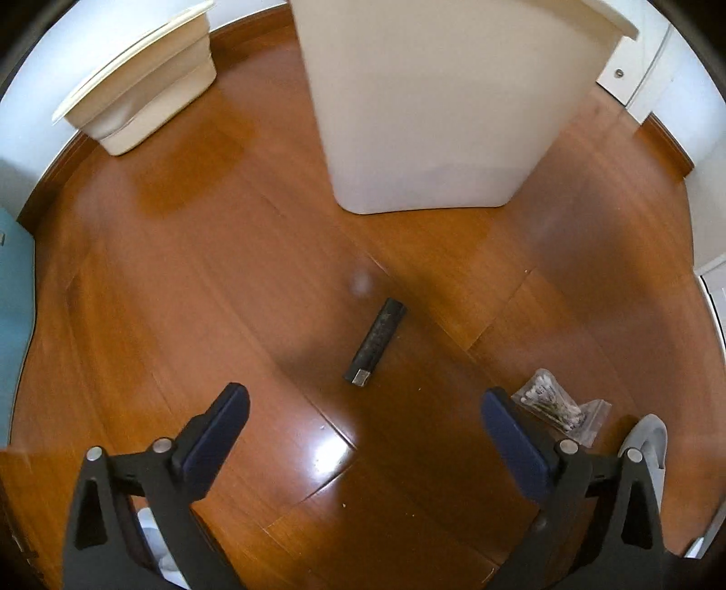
Please verify whether the lens is less than 0.08 m from the point at (563, 113). Yes or no? no
closer one? the point at (199, 184) / the point at (402, 333) the point at (402, 333)
Find out if the point at (242, 517) is farther than 0.3 m from the camera
Yes or no? no
Checking: how far is the point at (257, 518) from my camera right now? around 0.159 m
